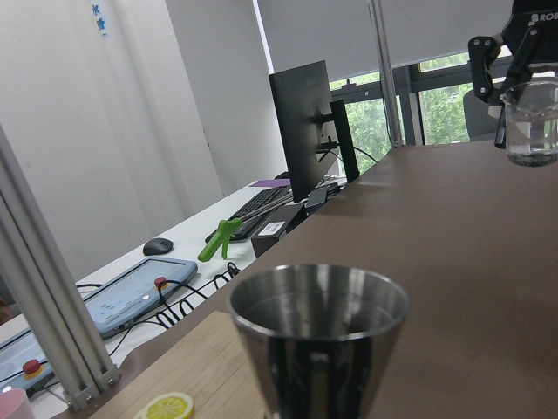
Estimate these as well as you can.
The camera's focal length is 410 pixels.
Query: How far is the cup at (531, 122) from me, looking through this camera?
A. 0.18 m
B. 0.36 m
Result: B
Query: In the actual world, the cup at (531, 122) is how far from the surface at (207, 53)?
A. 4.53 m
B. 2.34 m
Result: B
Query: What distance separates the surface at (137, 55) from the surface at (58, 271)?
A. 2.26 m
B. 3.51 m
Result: A
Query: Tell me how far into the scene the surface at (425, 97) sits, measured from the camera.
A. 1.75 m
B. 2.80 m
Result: B
